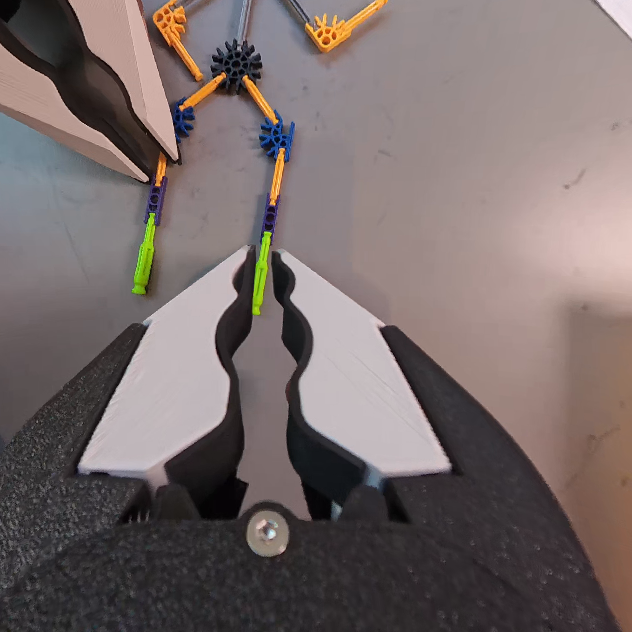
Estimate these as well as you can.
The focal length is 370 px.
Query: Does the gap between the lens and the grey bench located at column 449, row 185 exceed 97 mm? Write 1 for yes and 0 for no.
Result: 1
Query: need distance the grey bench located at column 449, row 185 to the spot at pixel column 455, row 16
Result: 75 mm.
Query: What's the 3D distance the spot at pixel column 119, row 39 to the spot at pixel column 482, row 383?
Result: 199 mm.
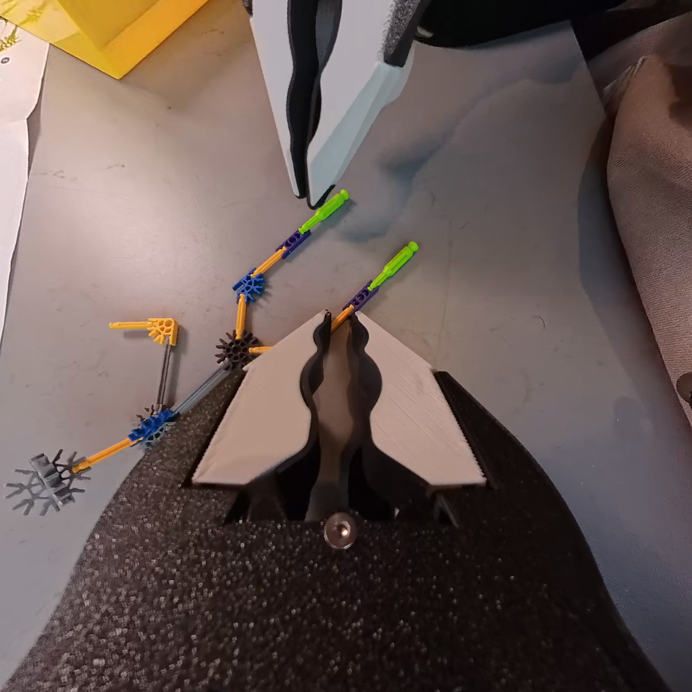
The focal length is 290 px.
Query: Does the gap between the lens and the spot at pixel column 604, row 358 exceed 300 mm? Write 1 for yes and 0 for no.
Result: 0
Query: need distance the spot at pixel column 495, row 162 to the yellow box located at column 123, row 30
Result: 248 mm.
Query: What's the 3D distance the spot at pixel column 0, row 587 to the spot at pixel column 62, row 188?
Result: 219 mm.
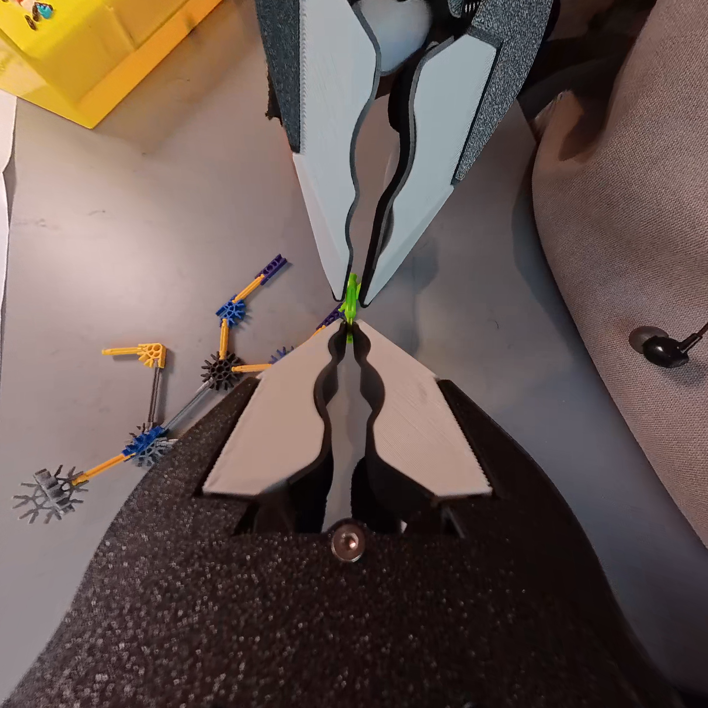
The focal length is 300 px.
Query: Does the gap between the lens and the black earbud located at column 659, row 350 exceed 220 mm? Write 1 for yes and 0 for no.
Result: 0
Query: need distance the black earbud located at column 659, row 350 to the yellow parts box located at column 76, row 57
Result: 357 mm.
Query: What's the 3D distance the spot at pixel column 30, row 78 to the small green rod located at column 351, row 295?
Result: 253 mm.
